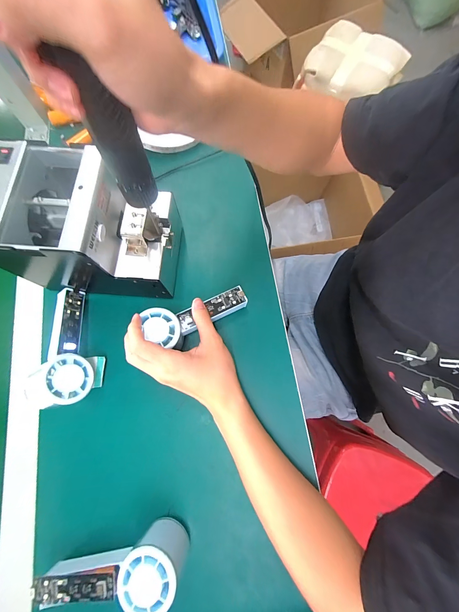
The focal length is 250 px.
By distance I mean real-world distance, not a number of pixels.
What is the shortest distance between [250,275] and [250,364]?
0.458ft

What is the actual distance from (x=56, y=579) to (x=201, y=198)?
49.8 cm

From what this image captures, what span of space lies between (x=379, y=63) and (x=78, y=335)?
4.076 ft

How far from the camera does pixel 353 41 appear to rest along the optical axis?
88.9cm

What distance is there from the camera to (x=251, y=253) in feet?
1.313

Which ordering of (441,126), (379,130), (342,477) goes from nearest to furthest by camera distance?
1. (441,126)
2. (379,130)
3. (342,477)

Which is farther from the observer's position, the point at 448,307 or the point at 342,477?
the point at 342,477

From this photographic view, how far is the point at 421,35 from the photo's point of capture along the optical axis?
151.5 cm

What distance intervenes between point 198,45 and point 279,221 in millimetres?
689

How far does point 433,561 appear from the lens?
0.190 metres

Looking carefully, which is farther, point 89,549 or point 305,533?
point 89,549

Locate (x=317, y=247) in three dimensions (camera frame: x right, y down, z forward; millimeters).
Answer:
(289, -190, 814)

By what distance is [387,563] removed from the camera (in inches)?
8.50

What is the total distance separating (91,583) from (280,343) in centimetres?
33.5

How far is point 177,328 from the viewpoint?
0.999 ft

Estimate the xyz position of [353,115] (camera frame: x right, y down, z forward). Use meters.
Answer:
(0.137, -0.210, 0.274)

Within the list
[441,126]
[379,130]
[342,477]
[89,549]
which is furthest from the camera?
[342,477]

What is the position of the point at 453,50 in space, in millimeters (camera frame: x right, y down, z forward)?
(1433, -1632, 1590)

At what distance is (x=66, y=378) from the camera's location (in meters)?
0.291

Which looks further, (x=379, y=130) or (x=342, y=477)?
(x=342, y=477)

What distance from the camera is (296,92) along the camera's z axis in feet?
0.852

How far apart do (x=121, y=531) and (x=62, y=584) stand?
0.062 m

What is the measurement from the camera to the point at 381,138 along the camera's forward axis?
0.263m
